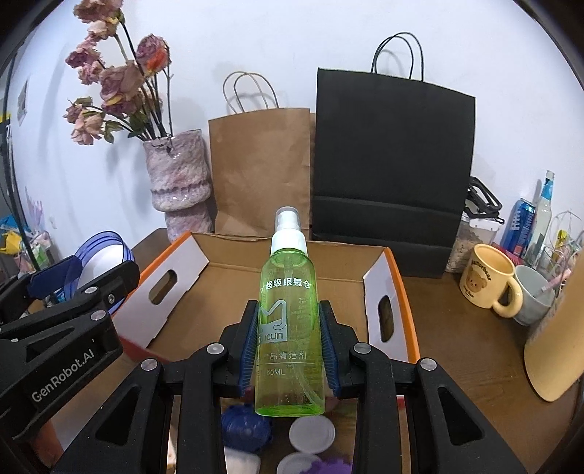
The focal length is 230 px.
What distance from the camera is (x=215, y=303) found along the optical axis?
30.9cm

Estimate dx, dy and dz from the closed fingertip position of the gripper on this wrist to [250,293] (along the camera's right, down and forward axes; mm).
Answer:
(-59, 33, 199)

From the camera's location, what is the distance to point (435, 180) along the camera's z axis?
271 millimetres

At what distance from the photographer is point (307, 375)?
0.079 metres

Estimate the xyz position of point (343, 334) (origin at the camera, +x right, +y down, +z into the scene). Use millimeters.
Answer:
(22, 35, 84)

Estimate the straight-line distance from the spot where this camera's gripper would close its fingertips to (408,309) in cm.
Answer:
14.2

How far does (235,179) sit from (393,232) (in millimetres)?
291

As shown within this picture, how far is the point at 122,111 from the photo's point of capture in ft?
0.772

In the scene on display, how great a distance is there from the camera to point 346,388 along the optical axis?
0.199 ft

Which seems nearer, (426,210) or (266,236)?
(426,210)

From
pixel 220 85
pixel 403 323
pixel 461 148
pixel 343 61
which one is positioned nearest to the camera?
pixel 403 323

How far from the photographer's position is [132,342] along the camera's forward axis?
0.533 feet

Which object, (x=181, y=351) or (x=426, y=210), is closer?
(x=181, y=351)

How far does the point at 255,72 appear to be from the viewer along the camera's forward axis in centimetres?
32.9

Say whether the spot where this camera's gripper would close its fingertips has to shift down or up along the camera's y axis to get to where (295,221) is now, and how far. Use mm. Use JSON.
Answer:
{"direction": "up", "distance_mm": 53}

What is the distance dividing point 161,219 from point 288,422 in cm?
58.3

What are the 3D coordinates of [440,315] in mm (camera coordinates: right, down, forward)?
(227, 102, 270)

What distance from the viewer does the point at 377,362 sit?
0.064 meters

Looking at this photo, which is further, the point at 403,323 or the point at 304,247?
the point at 403,323

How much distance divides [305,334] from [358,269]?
0.863 feet

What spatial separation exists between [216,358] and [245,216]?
372mm

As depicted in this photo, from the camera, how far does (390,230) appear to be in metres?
0.328

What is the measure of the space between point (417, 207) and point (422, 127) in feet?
0.402

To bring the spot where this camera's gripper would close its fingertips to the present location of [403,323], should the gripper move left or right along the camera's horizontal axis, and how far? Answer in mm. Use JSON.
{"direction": "right", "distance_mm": 113}

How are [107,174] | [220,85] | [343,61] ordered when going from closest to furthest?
1. [343,61]
2. [220,85]
3. [107,174]

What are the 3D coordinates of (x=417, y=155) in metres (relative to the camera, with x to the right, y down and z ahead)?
(0.184, -0.131, 0.264)

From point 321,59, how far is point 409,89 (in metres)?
0.177
